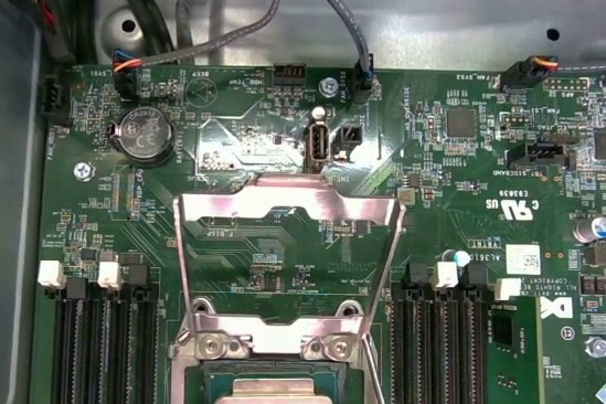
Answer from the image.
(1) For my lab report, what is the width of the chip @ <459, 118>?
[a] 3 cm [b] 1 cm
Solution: b
